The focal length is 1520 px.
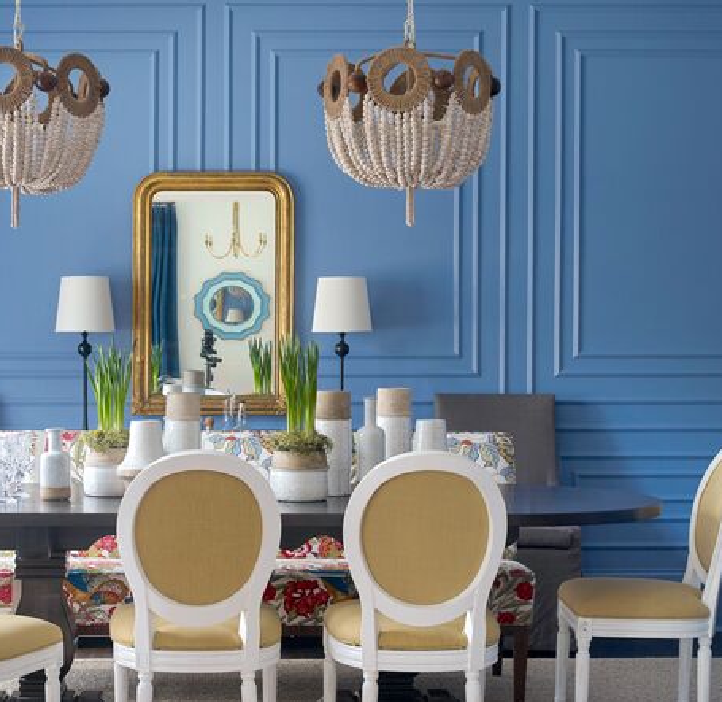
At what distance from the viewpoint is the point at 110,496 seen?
4548mm

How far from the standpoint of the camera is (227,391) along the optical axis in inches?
254

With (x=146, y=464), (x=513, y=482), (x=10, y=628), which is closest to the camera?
(x=10, y=628)

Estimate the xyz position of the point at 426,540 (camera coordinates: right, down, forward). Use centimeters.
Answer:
(17, 49, 403)

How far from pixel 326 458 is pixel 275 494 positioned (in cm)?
23

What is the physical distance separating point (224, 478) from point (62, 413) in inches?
103

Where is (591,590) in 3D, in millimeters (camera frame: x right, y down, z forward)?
(680, 710, 4643)

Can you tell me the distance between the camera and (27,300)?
634 cm

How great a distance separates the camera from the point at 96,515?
4178 millimetres

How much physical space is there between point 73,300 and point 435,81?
2.04 meters

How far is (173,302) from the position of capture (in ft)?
21.0

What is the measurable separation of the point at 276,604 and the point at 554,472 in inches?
59.1

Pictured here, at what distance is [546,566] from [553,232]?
1.52 metres

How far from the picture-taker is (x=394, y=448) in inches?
187

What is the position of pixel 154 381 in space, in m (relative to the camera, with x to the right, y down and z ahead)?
(-0.87, 0.13, 6.38)

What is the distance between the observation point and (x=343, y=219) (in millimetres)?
6451

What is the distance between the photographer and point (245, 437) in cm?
575

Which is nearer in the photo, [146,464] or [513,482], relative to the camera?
[146,464]

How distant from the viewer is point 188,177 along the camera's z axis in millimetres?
6344

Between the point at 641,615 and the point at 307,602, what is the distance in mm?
1314

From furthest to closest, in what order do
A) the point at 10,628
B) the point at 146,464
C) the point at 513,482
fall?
the point at 513,482, the point at 146,464, the point at 10,628

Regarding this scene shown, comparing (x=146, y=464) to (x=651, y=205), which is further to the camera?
(x=651, y=205)

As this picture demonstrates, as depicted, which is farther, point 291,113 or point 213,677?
point 291,113
